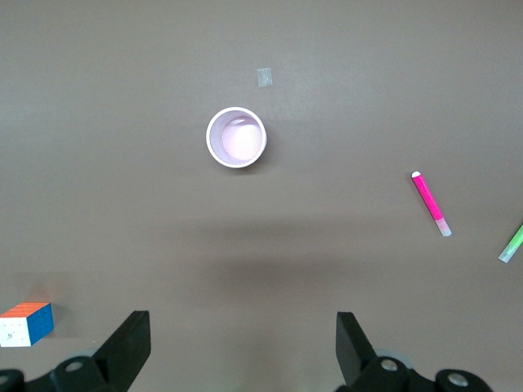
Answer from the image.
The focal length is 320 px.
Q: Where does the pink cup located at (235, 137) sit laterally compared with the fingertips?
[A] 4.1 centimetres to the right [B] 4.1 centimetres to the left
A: B
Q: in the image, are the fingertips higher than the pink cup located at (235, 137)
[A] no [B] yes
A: A
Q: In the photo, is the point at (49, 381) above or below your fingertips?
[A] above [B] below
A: B
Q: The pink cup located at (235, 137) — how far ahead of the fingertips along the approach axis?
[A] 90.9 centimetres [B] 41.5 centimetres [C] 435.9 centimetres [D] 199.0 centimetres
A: B
